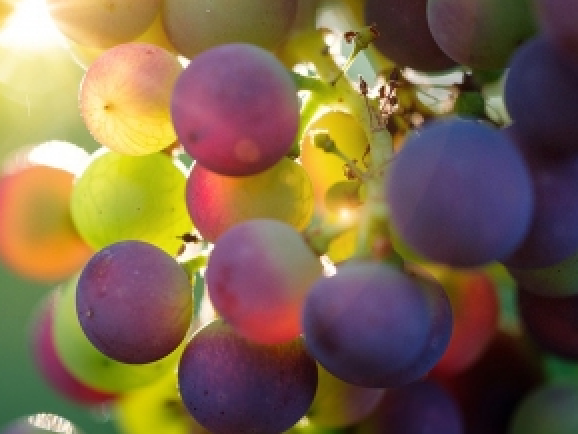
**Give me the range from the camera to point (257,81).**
about 153 millimeters

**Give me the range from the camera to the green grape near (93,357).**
about 191 millimeters

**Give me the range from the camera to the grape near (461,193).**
about 145 millimeters

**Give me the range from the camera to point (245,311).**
about 154 millimeters

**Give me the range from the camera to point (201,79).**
about 154 millimeters

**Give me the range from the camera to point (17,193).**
about 193 millimeters

